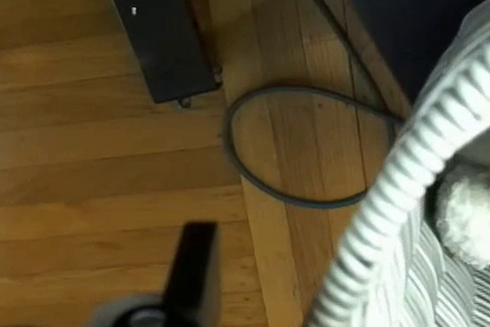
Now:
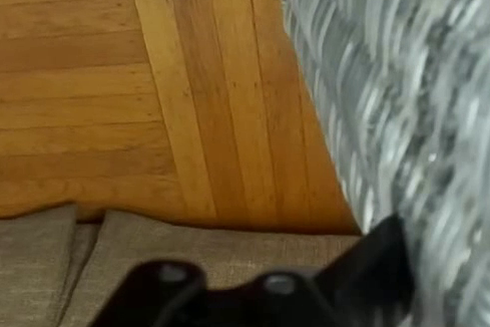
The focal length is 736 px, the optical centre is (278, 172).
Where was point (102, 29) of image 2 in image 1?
[229, 322]
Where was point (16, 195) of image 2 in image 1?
out of view
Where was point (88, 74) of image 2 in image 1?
out of view
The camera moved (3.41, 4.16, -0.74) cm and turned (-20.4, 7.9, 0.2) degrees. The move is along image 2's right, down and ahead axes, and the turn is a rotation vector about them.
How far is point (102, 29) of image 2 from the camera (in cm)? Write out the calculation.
Match in image 1: (229, 322)
Lens distortion: small
Without the rotation = (229, 322) rotated by (20.4, -7.9, -0.2) degrees = (125, 57)
Parallax in y = 57 − 29 = 28 px
Pixels from centre = 57 − 172 = -115 px
Depth = (focal length × move down − pixels from centre × move ahead) ÷ parallax = (736 × 4.16 − (-115) × (-0.74)) ÷ 28 = (3061.76 − 85.1) ÷ 28 = 2976.66 ÷ 28 = 106.3 cm
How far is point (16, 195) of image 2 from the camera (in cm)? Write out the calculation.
Match in image 1: out of view, so can't triangulate
Depth ≈ 126.9 cm
